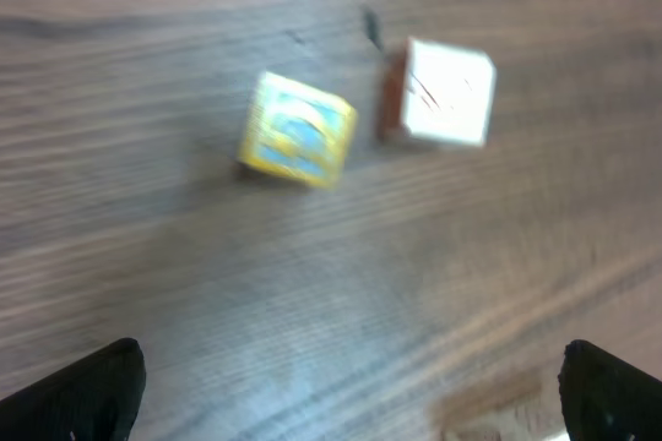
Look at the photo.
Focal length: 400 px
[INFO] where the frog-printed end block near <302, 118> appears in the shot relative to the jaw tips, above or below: above
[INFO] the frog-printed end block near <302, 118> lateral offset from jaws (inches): left by 0.5
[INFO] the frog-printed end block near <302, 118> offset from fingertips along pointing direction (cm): 5.8
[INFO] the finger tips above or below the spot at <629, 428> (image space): above
